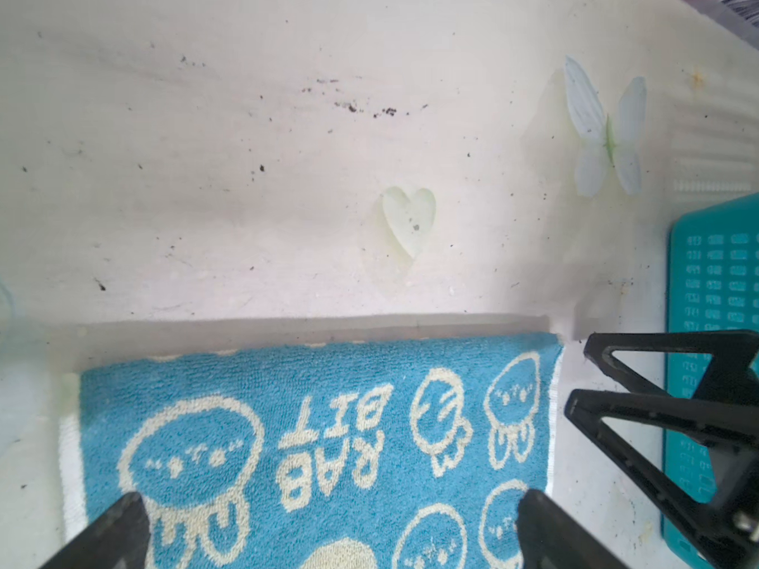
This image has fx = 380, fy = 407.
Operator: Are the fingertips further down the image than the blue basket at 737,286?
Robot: Yes
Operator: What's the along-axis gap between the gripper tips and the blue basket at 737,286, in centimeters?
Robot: 18.2 cm
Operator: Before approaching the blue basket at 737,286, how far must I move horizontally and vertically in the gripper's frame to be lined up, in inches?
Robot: 11.6 in right; 1.0 in down
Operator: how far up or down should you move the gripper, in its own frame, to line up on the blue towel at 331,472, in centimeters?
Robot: 5.2 cm down
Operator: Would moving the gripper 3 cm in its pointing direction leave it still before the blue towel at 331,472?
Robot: Yes
